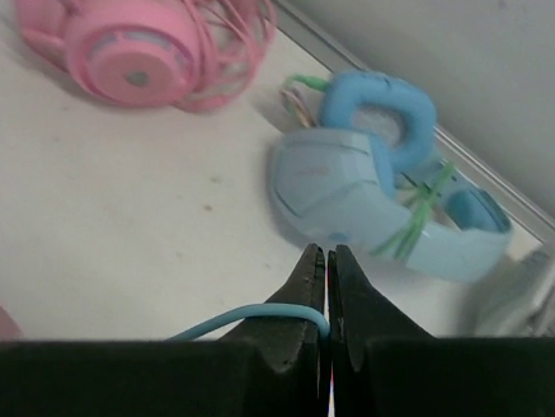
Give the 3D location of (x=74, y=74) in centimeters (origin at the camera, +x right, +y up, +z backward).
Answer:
(-15.2, 10.1, -38.6)

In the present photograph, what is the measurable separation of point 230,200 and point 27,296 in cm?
16.4

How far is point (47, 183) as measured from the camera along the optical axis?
0.40 m

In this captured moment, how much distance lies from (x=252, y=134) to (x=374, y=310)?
0.39 m

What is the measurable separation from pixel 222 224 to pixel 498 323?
0.25 meters

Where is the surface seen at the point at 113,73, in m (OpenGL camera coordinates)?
(-0.120, 0.100, -0.375)

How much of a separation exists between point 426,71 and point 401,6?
7.9 centimetres

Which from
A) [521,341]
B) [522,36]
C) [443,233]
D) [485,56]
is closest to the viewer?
[521,341]

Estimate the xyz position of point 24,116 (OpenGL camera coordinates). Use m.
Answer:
(-0.197, 0.073, -0.408)

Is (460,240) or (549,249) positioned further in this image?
(549,249)

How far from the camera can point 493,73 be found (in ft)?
1.62

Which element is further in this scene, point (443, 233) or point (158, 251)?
point (158, 251)

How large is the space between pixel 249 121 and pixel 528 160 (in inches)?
12.84

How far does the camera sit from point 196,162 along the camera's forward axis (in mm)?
439

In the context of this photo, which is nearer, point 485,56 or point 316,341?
point 316,341

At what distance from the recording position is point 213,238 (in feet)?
1.38

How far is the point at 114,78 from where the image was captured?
37.8cm

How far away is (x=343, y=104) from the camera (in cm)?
41.8

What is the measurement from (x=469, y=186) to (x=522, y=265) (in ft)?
0.29

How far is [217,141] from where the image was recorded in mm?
451

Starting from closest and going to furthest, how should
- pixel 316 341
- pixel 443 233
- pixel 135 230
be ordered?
pixel 316 341 → pixel 443 233 → pixel 135 230

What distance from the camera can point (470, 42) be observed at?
486 mm

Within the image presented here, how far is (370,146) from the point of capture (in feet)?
1.24
